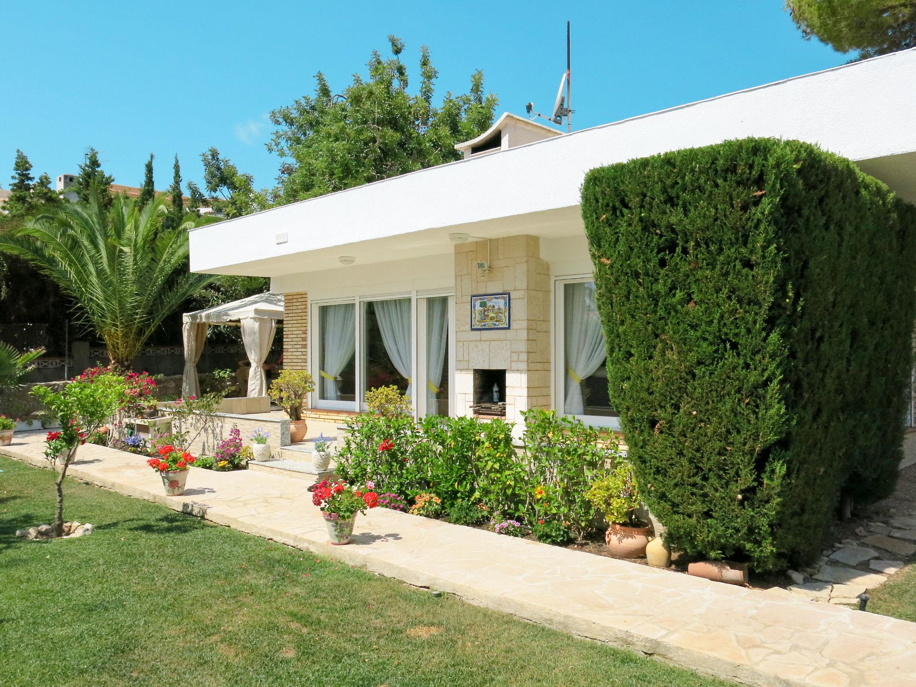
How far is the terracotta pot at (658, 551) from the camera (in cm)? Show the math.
Edges: (659, 536), (659, 567)
Physical size ≈ 27.5 cm
Apparent size = 567 − 536 = 31 px
Focal length ≈ 680 px
Distance = focal length × physical size ÷ apparent size = 680 × 27.5 ÷ 31 = 603.2 cm
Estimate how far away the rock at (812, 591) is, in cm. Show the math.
Edges: (788, 587), (831, 593)
Physical size ≈ 34.2 cm
Apparent size = √((831 − 788)² + (593 − 587)²) = 43 px
Distance = focal length × physical size ÷ apparent size = 680 × 34.2 ÷ 43 = 540.8 cm
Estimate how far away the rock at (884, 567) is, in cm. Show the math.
Edges: (868, 564), (904, 566)
Physical size ≈ 31.5 cm
Apparent size = √((904 − 868)² + (566 − 564)²) = 36 px
Distance = focal length × physical size ÷ apparent size = 680 × 31.5 ÷ 36 = 595.0 cm
